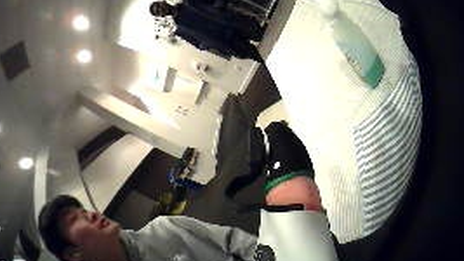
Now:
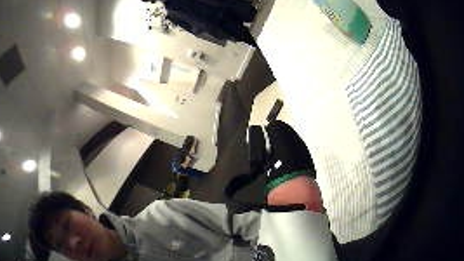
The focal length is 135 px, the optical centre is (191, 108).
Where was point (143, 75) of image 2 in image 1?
[146, 83]
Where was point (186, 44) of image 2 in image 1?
[192, 55]
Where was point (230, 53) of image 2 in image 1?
[234, 67]
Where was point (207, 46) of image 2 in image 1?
[213, 59]
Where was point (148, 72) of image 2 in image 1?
[152, 80]
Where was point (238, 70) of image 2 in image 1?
[242, 84]
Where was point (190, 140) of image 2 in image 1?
[190, 151]
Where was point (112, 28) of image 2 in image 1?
[119, 34]
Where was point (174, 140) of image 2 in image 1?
[174, 150]
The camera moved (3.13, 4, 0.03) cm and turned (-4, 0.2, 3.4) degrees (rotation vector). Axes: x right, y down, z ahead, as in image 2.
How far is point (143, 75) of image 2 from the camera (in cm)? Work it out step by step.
In image 1: (146, 83)
Lens distortion: small
Corrected for the turn = (146, 83) rotated by (4, -0.2, -3.4) degrees = (143, 76)
Disparity in y = 76 - 75 = 1 px, too small to triangulate
Estimated depth ~ 386.7 cm
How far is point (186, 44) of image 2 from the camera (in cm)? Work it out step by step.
In image 1: (192, 55)
Lens distortion: too large to triangulate
Estimated depth ~ 281.3 cm
